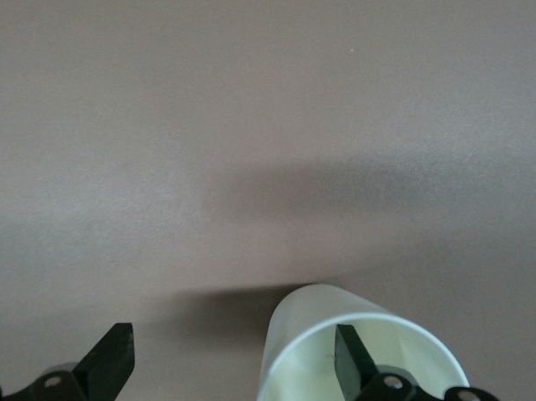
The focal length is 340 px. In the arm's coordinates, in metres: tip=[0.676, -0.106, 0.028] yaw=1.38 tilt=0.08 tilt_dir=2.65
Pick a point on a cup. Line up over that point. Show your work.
Cup: at (299, 390)
Spot straight below the gripper: (236, 320)
Error right in the image ~ 0.035 m
Error up in the image ~ -0.037 m
Image right, in the arm's axes = (cos(yaw), sin(yaw)) = (cos(1.38), sin(1.38)) = (0.190, 0.982)
Image up, in the arm's axes = (-sin(yaw), cos(yaw)) = (-0.982, 0.190)
Move = error right * image right + error up * image up = 0.035 * (0.190, 0.982) + (-0.037) * (-0.982, 0.190) = (0.043, 0.027) m
Target = tip + move = (0.676, -0.106) + (0.043, 0.027) = (0.719, -0.079) m
Distance to move = sqrt(0.043**2 + 0.027**2) = 0.051 m
Lined up already (within 0.02 m)? 0.051 >= 0.02, so no
